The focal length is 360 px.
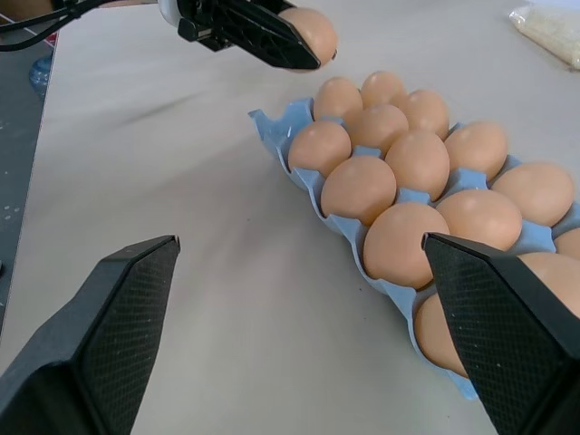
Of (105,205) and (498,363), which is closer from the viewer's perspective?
(498,363)

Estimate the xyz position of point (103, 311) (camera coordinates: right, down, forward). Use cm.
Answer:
(-3.1, 1.6, 6.1)

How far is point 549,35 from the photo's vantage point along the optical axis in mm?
416

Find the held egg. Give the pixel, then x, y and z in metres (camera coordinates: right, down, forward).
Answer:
(312, 32), at (0.016, -0.110, 0.212)

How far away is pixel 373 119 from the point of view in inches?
9.35

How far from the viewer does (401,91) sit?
0.945 ft

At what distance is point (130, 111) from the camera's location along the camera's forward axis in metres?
0.33

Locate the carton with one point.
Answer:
(271,126)

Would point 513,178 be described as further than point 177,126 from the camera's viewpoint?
No

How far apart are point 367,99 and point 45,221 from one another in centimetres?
25.3

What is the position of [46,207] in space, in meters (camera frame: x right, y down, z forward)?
(-0.166, -0.006, 0.247)

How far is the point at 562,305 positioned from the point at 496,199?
15.3cm

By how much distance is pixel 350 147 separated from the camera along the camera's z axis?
9.20 inches

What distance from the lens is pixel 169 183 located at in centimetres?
26.0

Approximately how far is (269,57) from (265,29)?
0.75 inches

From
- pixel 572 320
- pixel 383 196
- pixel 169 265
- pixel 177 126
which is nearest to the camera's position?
pixel 572 320

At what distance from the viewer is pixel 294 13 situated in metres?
0.21

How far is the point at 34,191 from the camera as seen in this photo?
25.8cm

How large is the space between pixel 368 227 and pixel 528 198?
0.338ft
